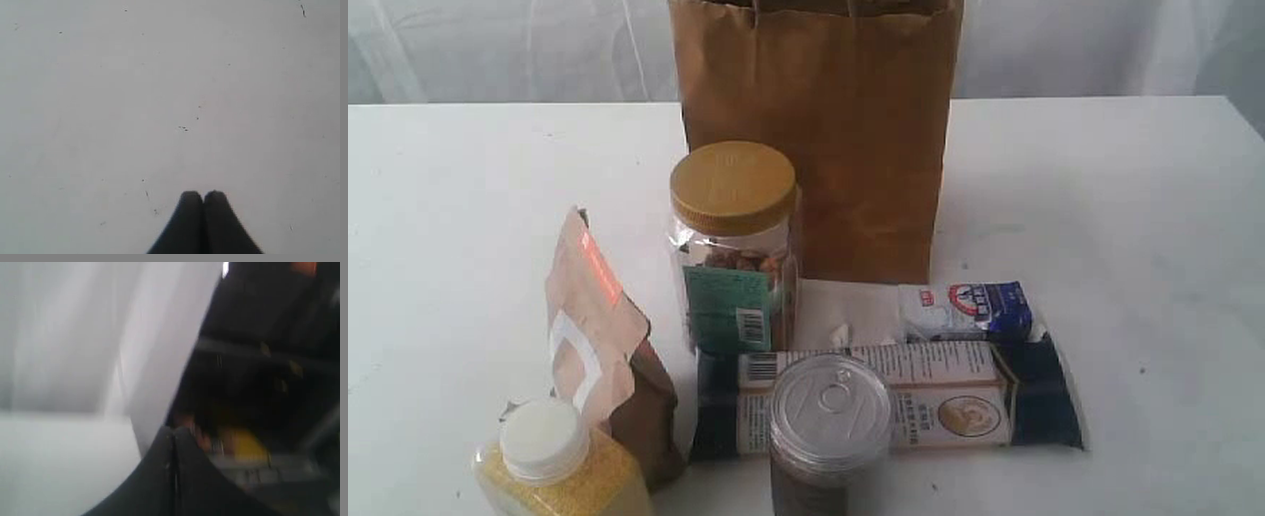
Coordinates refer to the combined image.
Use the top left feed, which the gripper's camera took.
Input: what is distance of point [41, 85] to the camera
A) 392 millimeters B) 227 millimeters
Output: A
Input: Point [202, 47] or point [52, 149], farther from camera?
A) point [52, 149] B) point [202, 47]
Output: B
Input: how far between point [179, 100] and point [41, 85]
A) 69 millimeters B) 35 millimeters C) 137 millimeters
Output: C
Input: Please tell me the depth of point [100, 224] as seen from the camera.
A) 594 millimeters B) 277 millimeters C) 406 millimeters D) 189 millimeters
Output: B
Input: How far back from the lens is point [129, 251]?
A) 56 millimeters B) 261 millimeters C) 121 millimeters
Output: B
